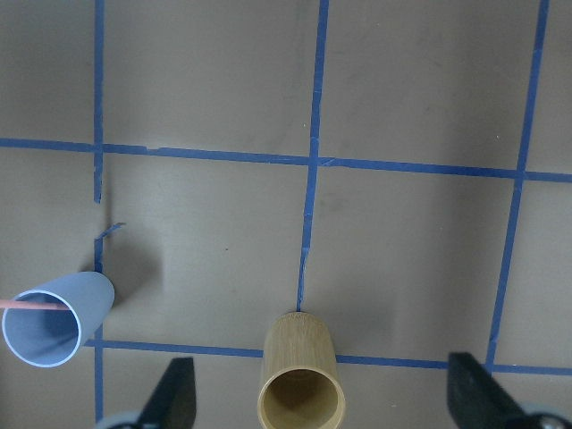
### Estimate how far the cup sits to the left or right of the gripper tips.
27.5 cm left.

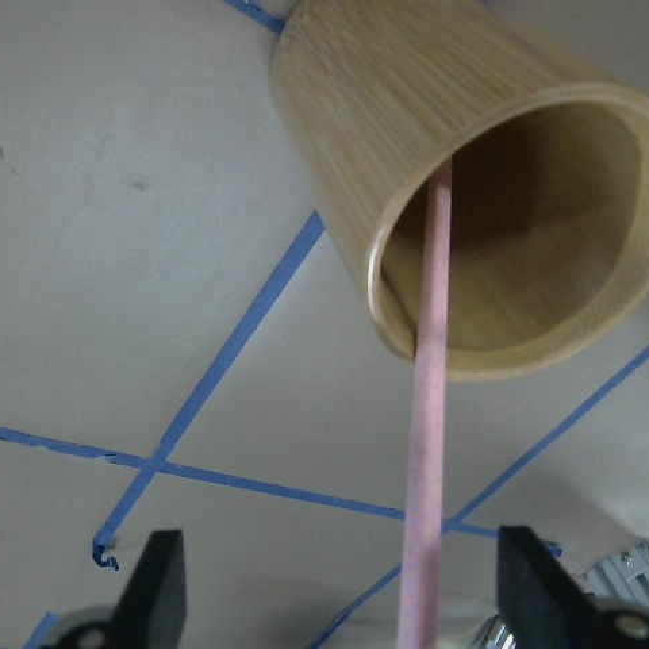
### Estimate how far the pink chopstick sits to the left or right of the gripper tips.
2.0 cm right.

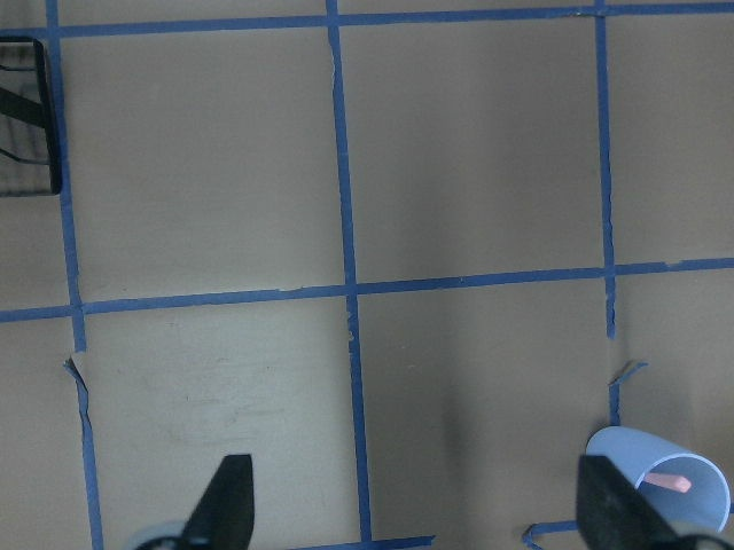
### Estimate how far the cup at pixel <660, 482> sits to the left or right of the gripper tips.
22.4 cm right.

